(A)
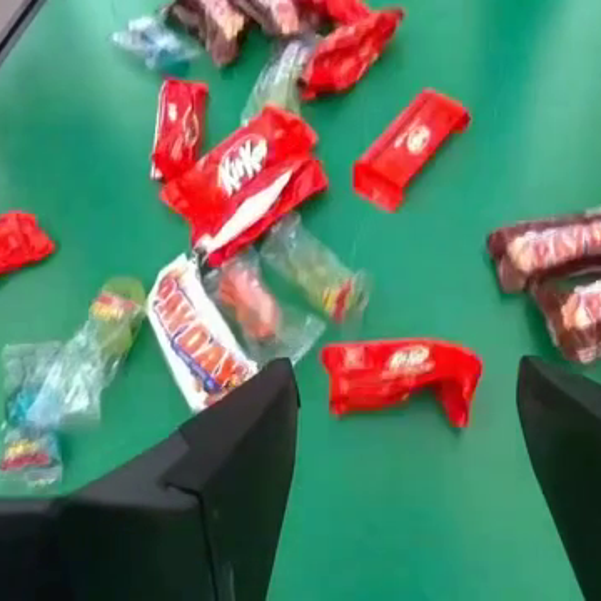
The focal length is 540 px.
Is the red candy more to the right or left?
right
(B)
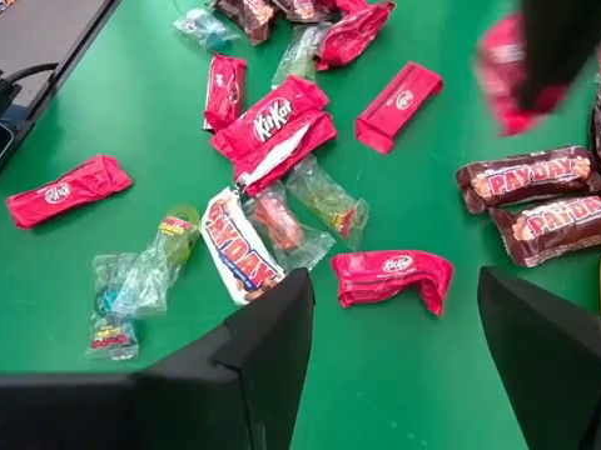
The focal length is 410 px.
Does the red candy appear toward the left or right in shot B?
right
